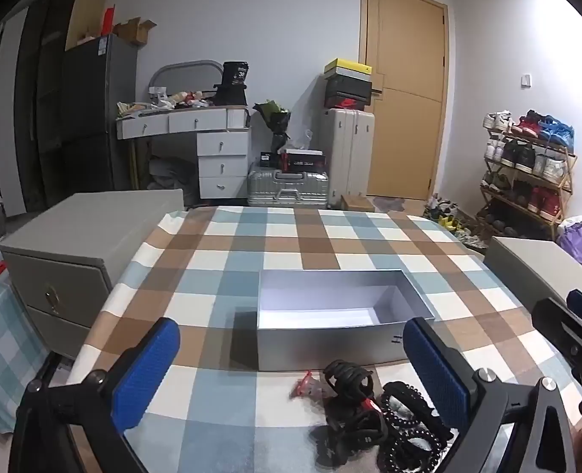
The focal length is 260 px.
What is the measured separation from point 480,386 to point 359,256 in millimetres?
423

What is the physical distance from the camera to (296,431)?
18.3cm

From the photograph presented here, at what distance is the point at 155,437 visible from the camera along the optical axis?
15.5 centimetres

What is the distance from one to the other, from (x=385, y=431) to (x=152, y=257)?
43.5 cm

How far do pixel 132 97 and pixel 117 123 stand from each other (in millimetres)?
423

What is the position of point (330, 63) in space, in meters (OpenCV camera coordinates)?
(0.284, -1.257, 1.588)

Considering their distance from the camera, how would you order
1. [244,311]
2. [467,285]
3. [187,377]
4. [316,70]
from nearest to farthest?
[187,377] < [244,311] < [467,285] < [316,70]

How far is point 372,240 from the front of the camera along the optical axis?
0.531 m

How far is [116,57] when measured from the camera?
125.3 centimetres

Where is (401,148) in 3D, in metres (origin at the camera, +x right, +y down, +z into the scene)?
(1.000, -0.810, 2.147)

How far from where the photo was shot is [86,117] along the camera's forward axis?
1.324 metres

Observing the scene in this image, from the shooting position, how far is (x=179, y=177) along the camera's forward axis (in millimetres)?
1794

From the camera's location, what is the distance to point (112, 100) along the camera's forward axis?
137.1cm

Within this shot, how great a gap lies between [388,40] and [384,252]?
2211 millimetres

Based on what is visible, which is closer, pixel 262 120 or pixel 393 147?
pixel 262 120

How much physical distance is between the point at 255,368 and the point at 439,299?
0.297 metres

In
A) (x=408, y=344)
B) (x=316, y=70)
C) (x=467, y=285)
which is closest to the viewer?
(x=408, y=344)

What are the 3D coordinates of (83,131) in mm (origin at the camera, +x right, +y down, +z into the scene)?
(-1529, -794, 1365)

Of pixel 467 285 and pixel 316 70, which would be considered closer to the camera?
pixel 467 285

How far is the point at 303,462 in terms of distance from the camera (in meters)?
0.154

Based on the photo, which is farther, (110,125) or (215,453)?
(110,125)

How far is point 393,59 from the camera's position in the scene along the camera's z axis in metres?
1.770

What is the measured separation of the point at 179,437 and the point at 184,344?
116mm
